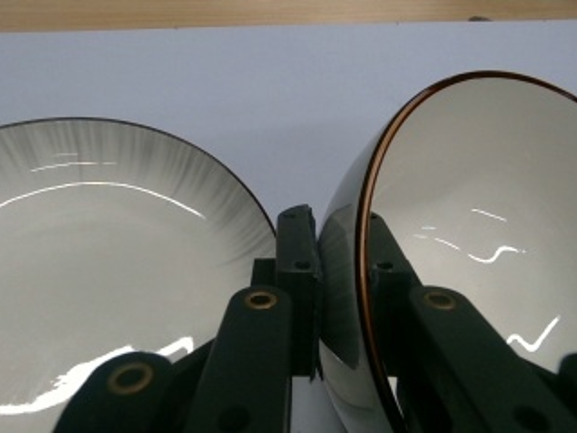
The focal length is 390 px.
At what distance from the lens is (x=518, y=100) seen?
0.334ft

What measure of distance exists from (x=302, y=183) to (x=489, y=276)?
0.431 ft

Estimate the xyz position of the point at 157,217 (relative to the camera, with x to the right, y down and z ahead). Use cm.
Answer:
(-6.7, 0.0, 20.2)

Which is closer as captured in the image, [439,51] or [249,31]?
[249,31]

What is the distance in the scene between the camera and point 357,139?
27.3 cm

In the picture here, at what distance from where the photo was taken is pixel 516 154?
114 millimetres

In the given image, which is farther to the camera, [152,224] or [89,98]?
[89,98]

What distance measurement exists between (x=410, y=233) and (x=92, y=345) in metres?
0.141

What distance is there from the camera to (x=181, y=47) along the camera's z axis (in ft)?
0.912

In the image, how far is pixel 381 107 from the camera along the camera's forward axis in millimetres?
295

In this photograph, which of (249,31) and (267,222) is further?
(249,31)

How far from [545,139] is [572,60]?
38.8 cm

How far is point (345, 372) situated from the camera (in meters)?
0.075

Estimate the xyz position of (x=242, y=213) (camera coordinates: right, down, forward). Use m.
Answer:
(-0.023, -0.001, 0.195)

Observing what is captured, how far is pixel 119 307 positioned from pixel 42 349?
0.034m

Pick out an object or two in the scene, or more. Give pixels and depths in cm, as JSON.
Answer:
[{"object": "bowl", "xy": [518, 224], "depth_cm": 12.8}, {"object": "plate", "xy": [67, 262], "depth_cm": 18.3}]

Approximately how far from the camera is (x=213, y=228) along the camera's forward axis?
0.201m

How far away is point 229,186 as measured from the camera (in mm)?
197
